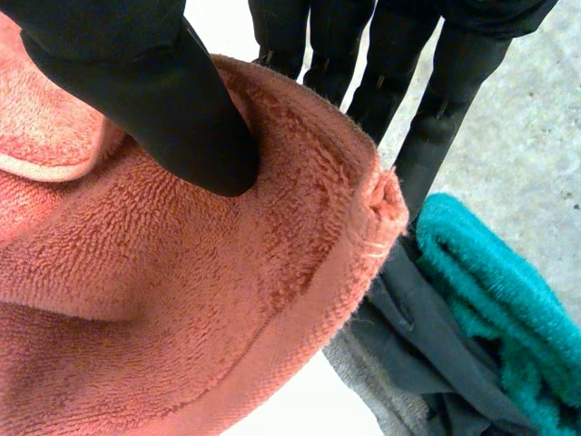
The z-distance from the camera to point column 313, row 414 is 25.2 cm.
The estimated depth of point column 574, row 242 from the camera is 57.0 cm.
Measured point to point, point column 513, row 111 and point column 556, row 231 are 20.9 cm apart.
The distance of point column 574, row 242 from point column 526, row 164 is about 15.0 cm.
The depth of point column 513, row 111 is 54.4 cm.
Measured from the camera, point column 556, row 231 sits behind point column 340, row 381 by 28.9 cm.
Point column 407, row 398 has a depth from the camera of 27.4 cm.
